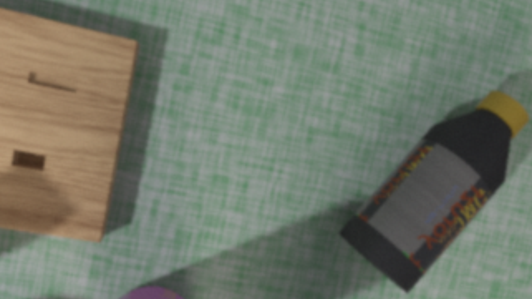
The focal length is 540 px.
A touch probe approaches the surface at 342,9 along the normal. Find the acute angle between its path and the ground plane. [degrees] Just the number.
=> 90
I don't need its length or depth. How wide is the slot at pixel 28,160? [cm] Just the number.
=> 0.9
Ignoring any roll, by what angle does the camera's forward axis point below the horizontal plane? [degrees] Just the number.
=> 80
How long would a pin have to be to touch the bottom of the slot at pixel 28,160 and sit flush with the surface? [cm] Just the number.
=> 1.2
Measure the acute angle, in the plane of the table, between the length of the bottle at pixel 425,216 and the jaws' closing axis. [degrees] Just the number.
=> 49
